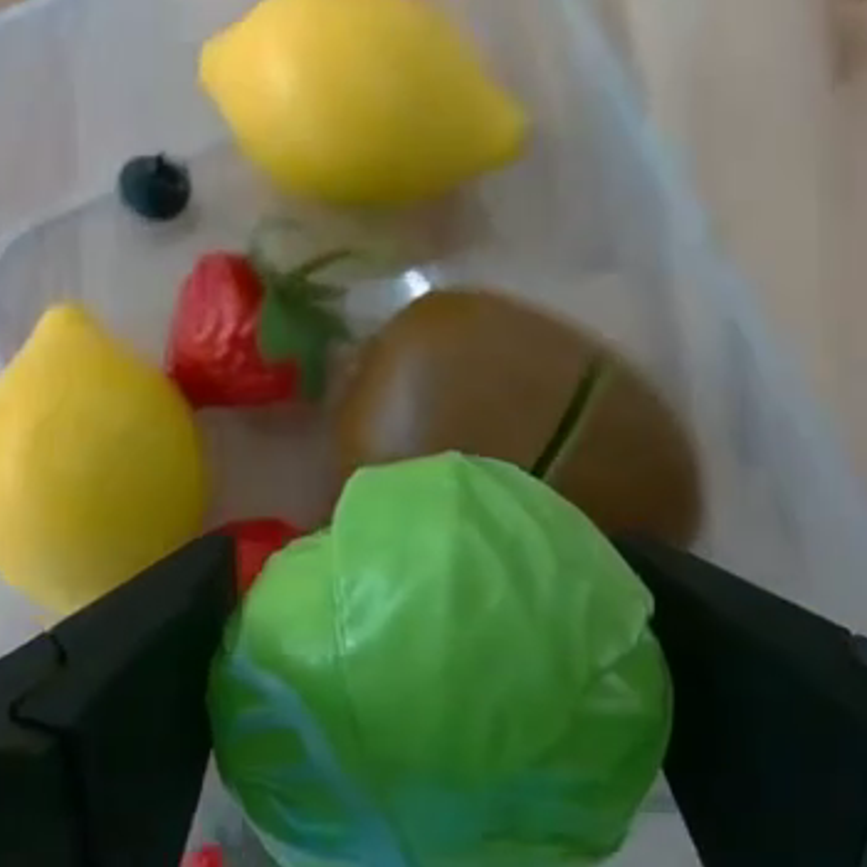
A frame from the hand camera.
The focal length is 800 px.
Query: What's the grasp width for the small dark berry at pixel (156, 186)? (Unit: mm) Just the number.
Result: 15
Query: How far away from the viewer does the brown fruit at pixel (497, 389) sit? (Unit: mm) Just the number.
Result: 125
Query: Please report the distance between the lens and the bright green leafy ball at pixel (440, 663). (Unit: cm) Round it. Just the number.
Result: 7
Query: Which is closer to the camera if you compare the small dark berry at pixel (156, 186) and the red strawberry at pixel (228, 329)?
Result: red strawberry
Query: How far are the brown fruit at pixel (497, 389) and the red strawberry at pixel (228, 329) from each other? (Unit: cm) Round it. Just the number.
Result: 5
